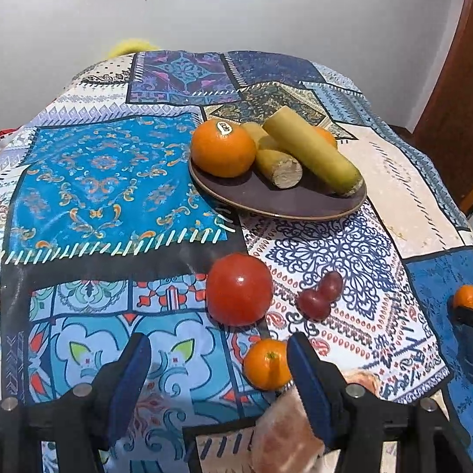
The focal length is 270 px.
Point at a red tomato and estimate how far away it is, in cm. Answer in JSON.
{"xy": [239, 282], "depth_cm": 16.5}
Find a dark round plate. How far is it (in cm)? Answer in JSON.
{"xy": [305, 201], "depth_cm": 24.7}
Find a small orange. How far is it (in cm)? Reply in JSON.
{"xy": [223, 148], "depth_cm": 22.3}
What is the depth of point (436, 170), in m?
0.35
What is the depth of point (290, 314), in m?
0.20
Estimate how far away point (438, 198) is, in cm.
30.8
